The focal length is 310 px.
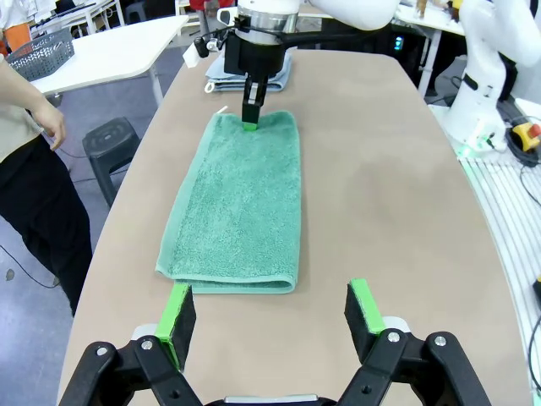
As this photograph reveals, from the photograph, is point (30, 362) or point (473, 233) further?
point (30, 362)

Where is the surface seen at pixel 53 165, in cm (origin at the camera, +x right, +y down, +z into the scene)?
(-59.1, -11.9, 69.1)

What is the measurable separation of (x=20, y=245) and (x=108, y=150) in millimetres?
968

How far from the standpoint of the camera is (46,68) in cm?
90.0

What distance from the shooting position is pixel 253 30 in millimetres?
371

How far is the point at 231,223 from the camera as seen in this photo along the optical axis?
41.4 centimetres

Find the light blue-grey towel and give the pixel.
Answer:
[283, 71]

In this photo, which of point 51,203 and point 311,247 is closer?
point 311,247

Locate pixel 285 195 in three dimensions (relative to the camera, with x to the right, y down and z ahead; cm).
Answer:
(2.3, -1.9, 44.3)

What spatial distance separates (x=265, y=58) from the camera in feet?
1.34

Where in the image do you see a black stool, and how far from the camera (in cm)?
(114, 139), 131.2 cm

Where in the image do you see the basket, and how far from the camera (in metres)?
[38,52], 0.880 metres

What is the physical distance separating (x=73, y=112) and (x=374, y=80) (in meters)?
2.71

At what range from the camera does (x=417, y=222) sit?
41.1 cm

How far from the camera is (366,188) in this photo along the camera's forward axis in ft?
1.49

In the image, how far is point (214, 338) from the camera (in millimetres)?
321

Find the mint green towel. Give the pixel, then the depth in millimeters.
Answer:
(241,204), 433 millimeters

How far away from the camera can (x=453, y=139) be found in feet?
2.38

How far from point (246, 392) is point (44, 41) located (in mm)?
1456

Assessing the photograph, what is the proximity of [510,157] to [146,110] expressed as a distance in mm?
2369
